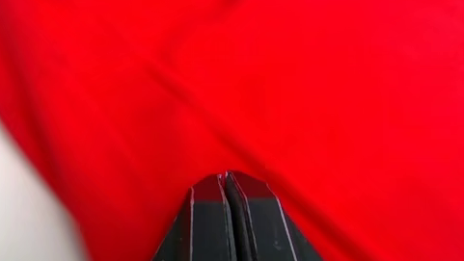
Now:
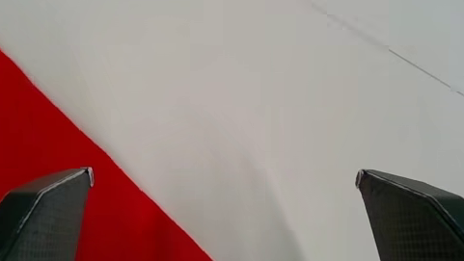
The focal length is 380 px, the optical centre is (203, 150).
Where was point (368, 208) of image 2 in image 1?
on the gripper
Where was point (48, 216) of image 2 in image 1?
on the gripper
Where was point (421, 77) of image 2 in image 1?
out of view
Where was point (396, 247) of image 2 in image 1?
on the gripper
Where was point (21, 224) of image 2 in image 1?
on the gripper
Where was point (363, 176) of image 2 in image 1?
on the gripper
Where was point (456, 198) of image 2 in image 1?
on the gripper
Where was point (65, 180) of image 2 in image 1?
on the gripper
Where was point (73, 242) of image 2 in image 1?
on the gripper
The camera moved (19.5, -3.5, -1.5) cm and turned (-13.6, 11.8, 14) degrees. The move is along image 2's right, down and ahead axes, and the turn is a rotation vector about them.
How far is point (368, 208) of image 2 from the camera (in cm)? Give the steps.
Same point in image 1: it moves with the camera, so can't triangulate
Depth by eye ≈ 10.0 cm
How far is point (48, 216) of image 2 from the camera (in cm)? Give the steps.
Same point in image 1: it moves with the camera, so can't triangulate
Depth by eye ≈ 7.2 cm
